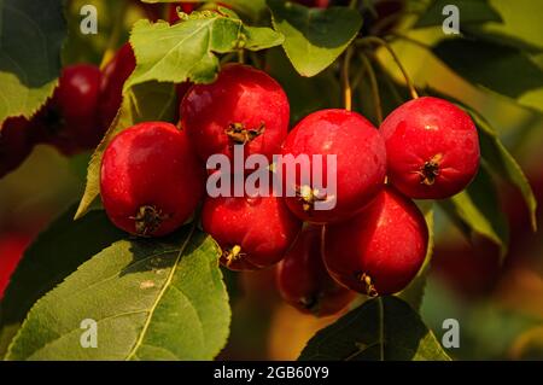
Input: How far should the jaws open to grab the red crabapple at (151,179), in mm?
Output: Around 27 millimeters.
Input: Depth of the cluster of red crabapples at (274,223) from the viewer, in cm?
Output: Around 32.6 centimeters.
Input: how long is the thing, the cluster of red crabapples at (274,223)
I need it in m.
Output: Around 0.083 meters.
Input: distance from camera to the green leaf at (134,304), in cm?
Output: Around 33.2 centimeters.
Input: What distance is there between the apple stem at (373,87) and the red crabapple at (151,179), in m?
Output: Around 0.076 meters.
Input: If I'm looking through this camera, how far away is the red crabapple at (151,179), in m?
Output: Around 0.323 meters.
